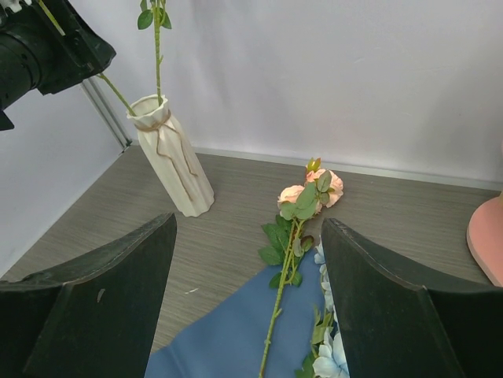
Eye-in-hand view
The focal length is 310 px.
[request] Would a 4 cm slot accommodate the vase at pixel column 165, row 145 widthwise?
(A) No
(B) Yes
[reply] A
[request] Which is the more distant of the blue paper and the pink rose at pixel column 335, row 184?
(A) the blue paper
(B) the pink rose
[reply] B
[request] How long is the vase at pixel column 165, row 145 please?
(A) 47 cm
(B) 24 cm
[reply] B
